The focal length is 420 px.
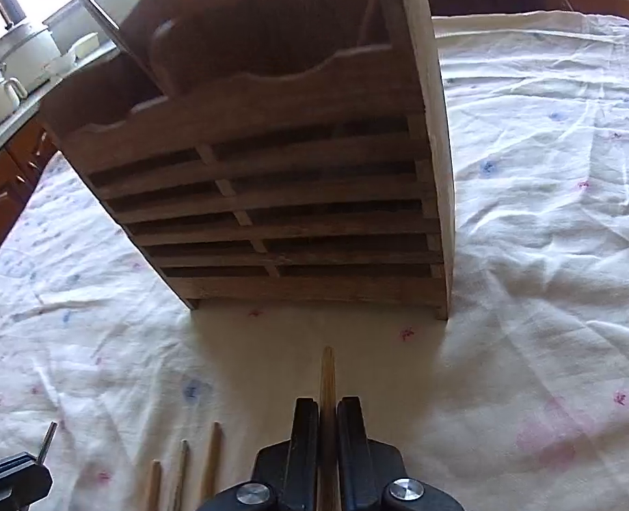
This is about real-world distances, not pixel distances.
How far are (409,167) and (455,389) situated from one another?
8.5 cm

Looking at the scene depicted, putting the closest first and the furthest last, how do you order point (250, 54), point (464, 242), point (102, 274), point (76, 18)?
point (250, 54), point (464, 242), point (102, 274), point (76, 18)

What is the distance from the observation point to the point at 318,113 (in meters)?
0.117

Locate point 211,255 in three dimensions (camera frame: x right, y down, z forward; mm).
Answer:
(-45, -1, 183)

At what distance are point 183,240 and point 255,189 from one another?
52mm

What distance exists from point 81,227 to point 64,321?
12.2 centimetres

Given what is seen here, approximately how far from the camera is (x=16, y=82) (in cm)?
114.1

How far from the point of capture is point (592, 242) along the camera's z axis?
0.562 ft

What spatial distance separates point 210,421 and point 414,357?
0.302 feet

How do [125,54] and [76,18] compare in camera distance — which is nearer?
[125,54]

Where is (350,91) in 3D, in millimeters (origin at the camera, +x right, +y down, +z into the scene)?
(10, -45, 109)

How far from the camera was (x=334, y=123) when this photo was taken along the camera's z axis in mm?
118

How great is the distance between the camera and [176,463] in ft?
0.524

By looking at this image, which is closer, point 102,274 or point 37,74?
point 102,274

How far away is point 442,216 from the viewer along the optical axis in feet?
0.464

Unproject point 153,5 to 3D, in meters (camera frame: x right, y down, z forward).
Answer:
(-0.072, -0.116, 0.157)

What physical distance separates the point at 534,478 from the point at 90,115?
222 mm

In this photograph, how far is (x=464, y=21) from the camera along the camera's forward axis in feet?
1.207

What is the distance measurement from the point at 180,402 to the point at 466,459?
129 mm

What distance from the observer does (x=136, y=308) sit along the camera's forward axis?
0.238m

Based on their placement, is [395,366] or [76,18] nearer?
[395,366]

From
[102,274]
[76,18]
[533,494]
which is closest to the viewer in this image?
[533,494]

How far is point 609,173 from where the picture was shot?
0.646ft
